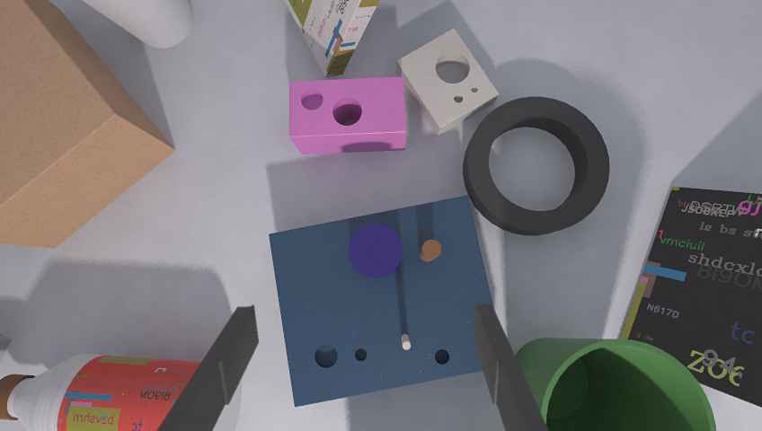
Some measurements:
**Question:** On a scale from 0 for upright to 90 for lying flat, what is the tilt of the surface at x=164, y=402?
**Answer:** 67 degrees

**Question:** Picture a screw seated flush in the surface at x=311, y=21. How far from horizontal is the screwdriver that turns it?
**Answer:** 29 degrees

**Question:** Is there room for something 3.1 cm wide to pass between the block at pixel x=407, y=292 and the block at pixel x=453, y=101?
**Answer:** yes

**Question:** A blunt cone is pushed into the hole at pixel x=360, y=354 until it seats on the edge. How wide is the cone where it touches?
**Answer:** 0.9 cm

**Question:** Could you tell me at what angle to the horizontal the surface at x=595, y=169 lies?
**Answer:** 0 degrees

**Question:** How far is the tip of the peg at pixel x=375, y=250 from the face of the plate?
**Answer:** 2.6 cm

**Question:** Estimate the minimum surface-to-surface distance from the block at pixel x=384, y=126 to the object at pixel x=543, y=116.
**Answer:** 5.0 cm

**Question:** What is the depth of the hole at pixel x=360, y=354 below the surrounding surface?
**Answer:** 0.7 cm

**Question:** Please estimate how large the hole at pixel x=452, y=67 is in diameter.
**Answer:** 2.8 cm

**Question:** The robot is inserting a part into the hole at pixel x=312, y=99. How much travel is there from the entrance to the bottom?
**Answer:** 0.9 cm

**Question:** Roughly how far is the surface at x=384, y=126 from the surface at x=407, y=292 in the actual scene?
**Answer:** 12.3 cm

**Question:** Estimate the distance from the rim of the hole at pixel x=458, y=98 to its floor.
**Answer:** 0.8 cm

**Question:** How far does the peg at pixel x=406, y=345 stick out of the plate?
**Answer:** 3.7 cm

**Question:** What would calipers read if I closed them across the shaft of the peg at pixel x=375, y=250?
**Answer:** 3.6 cm

